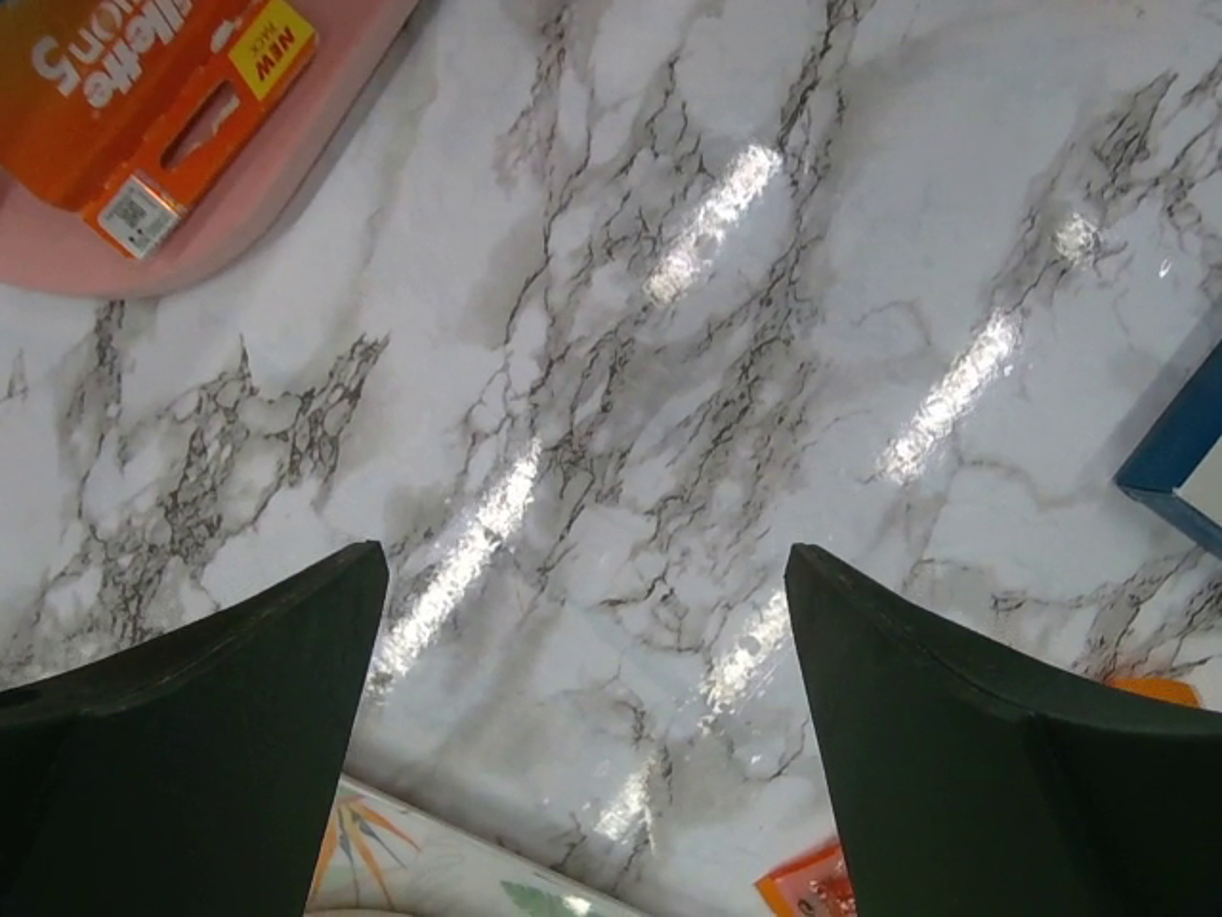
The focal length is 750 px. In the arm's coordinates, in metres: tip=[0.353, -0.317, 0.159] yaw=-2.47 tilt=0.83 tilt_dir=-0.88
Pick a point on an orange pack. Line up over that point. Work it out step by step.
Orange pack: at (134, 100)
Spot straight below the gripper: (610, 498)
Gap right in the picture ≈ -0.147 m
Gap up in the picture ≈ 0.131 m
Picture right, in the arm's axes = (cos(yaw), sin(yaw)) = (cos(-2.47), sin(-2.47)) = (-0.783, -0.622)
Picture up, in the arm's axes = (-sin(yaw), cos(yaw)) = (0.622, -0.783)
Move = gap right × picture right + gap up × picture up = -0.147 × (-0.783, -0.622) + 0.131 × (0.622, -0.783) = (0.197, -0.011) m
Goal = tip + move = (0.353, -0.317) + (0.197, -0.011) = (0.550, -0.328) m
Distance to move = √(0.197² + (-0.011)²) = 0.197 m
Lined up already (within 0.02 m)? 0.197 ≥ 0.02, so no
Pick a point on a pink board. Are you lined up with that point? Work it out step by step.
Pink board: at (52, 253)
Spot straight below the gripper: (610, 498)
Gap right in the picture ≈ -0.197 m
Gap up in the picture ≈ 0.091 m
Picture right, in the arm's axes = (cos(yaw), sin(yaw)) = (cos(-2.47), sin(-2.47)) = (-0.783, -0.622)
Picture up, in the arm's axes = (-sin(yaw), cos(yaw)) = (0.622, -0.783)
Move = gap right × picture right + gap up × picture up = -0.197 × (-0.783, -0.622) + 0.091 × (0.622, -0.783) = (0.211, 0.051) m
Goal = tip + move = (0.353, -0.317) + (0.211, 0.051) = (0.564, -0.266) m
Distance to move = √(0.211² + 0.051²) = 0.217 m
Lined up (within 0.02 m)? 0.217 ≥ 0.02, so no
